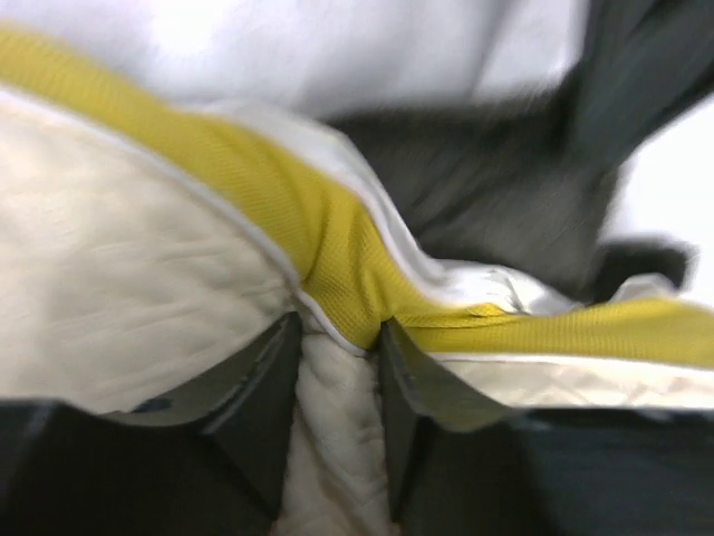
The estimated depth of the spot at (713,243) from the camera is 0.224 meters.
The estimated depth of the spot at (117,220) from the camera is 0.116 meters.
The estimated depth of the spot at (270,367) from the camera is 0.097 meters.
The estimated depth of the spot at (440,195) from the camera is 0.179 meters.
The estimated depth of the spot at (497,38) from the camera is 0.170 meters.
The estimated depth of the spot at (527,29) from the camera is 0.172 meters.
